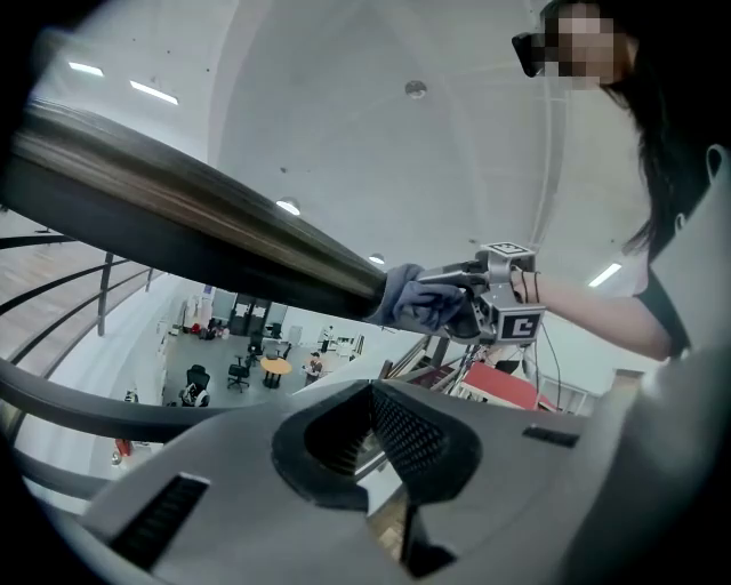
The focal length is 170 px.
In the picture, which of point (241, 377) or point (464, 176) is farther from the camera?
point (241, 377)

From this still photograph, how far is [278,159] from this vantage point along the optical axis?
10.064ft

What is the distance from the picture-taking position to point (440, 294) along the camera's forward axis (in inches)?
9.91

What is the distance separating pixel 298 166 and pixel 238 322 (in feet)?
23.43

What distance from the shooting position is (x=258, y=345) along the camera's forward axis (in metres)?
5.90

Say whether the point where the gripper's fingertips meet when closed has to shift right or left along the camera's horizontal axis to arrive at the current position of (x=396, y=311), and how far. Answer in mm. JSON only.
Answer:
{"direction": "right", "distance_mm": 38}

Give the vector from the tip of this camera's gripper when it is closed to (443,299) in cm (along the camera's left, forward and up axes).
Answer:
(-10.6, 14.2, 4.3)

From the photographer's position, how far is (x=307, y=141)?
263.1cm

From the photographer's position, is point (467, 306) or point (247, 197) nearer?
point (247, 197)

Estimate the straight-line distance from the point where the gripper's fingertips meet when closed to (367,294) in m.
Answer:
0.16

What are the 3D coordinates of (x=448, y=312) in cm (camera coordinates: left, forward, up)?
(-12.6, 25.9, -3.1)

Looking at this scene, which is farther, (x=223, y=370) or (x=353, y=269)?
(x=223, y=370)

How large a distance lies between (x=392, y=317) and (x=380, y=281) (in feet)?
0.21

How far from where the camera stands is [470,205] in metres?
3.30

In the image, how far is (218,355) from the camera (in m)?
4.92

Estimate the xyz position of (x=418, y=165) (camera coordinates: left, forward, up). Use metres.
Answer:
(-0.961, 2.832, 2.493)

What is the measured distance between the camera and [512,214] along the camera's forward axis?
2.95 meters

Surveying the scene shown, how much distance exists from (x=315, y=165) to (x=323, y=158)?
32.4 cm

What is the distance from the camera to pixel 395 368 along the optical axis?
4.12m

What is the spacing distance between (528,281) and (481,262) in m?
0.08

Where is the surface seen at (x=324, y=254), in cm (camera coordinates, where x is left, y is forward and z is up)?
(5.0, 19.1, 4.5)

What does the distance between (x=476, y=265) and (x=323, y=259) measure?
9.25 inches

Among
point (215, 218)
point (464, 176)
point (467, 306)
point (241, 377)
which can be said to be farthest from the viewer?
point (241, 377)

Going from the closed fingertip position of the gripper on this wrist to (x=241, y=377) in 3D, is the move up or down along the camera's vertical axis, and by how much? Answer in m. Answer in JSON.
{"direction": "down", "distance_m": 2.485}

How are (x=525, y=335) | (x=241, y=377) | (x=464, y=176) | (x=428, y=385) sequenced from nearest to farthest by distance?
(x=525, y=335) → (x=428, y=385) → (x=464, y=176) → (x=241, y=377)

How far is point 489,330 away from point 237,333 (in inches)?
366.59

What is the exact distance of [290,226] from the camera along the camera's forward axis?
0.16 meters
